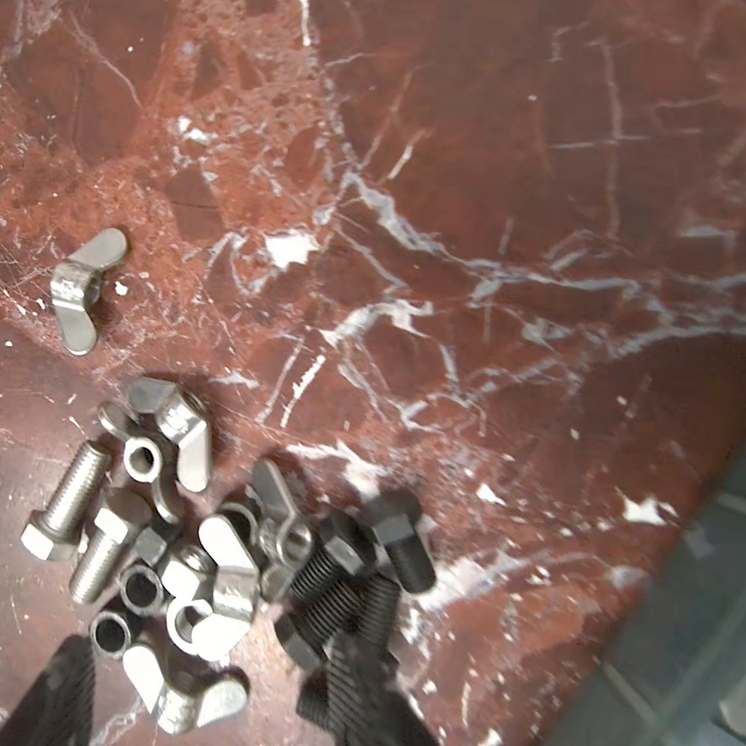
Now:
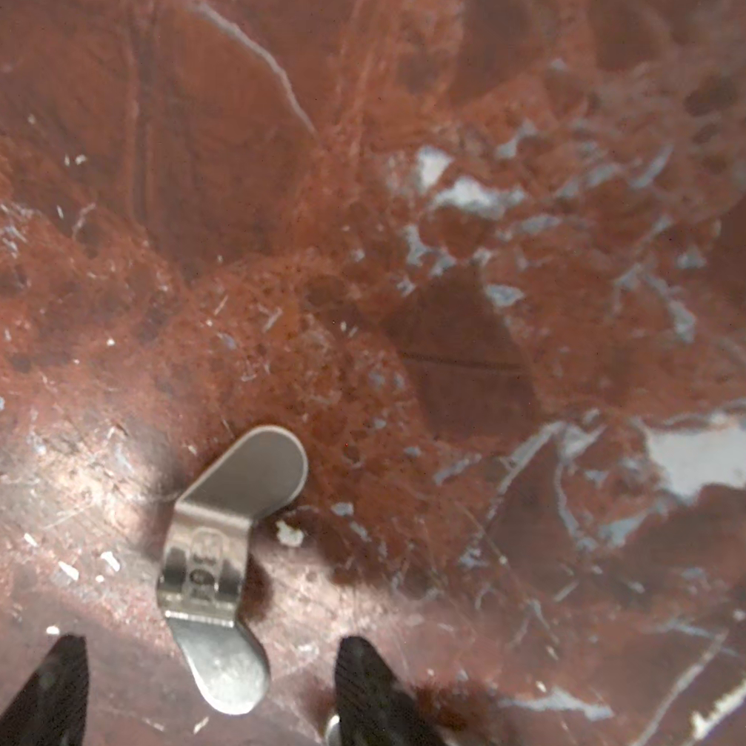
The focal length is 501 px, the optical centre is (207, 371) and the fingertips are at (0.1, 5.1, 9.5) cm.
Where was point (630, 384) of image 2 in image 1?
[258, 215]
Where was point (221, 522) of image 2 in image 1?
[82, 263]
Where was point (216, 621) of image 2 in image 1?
[75, 307]
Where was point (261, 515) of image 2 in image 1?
[103, 268]
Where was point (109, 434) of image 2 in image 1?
[48, 238]
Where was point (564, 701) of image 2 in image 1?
[237, 378]
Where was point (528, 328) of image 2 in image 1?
[219, 190]
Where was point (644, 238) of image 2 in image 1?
[260, 154]
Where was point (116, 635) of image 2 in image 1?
[38, 346]
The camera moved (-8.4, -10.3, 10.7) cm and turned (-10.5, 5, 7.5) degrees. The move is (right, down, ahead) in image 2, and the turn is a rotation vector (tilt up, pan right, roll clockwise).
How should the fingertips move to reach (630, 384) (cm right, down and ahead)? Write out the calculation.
Match in image 1: (258, 215)
Lens distortion: small
Without the rotation = (258, 215) rotated by (10.5, -5, -7.5) degrees = (188, 105)
Shift in x = 188 − 630 = -442 px
Pixels from centre = 188 − 207 = -19 px
Depth = (focal length × move right − pixels from centre × move ahead) ÷ shift = (501 × (-8.4) − (-19) × 10.7) ÷ (-442) = (-4208.4 − (-203.3)) ÷ (-442) = -4005.1 ÷ (-442) = 9.1 cm
Right of the camera = (x − centre x) × depth ÷ focal length = (630 − 207) × 9.1 ÷ 501 = 7.7 cm
Down from the camera = (y − centre y) × depth ÷ focal length = (384 − 371) × 9.1 ÷ 501 = 0.2 cm
Offset = (right, down, depth) − fingertips = (7.7, 0.2, 9.1) − (0.1, 5.1, 9.5) = (7.6, -4.9, -0.4) cm
Between the fingers? no
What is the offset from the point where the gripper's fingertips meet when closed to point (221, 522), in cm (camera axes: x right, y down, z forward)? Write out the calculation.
Match in image 1: (82, 263)
Lens distortion: small
Without the rotation = (82, 263) rotated by (10.5, -5, -7.5) degrees = (5, 180)
Shift in y = 180 − 522 = -342 px
Pixels from centre = 180 − 371 = -191 px
Depth = (focal length × move down − pixels from centre × move ahead) ÷ shift = (501 × (-10.3) − (-191) × 10.7) ÷ (-342) = (-5160.3 − (-2043.7)) ÷ (-342) = -3116.6 ÷ (-342) = 9.1 cm
Right of the camera ≈ 0.3 cm
Down from the camera ≈ 2.6 cm
Offset = (right, down, depth) − fingertips = (0.3, 2.6, 9.1) − (0.1, 5.1, 9.5) = (0.2, -2.5, -0.4) cm
Between the fingers? no
